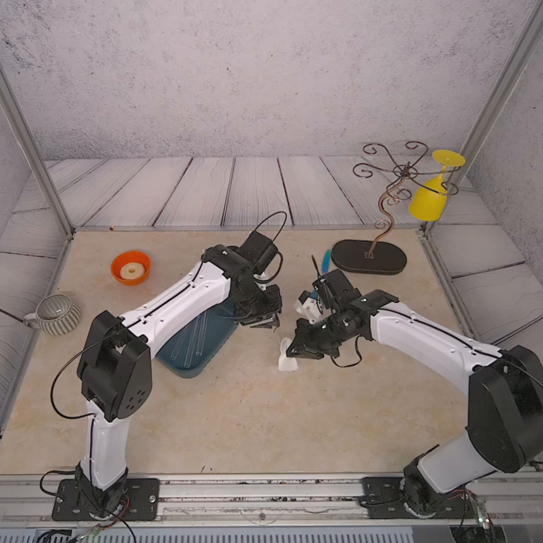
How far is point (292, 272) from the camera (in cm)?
73.3
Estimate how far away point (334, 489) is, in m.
0.770
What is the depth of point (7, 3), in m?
0.793
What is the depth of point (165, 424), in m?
0.846
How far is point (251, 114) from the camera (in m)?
0.988
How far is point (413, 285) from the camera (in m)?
1.093
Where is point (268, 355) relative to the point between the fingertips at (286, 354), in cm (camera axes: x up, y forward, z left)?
-3.0, 10.5, 2.9
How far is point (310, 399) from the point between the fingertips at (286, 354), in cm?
13.2
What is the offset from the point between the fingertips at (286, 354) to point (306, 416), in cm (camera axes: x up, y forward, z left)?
-14.1, 1.0, -4.6
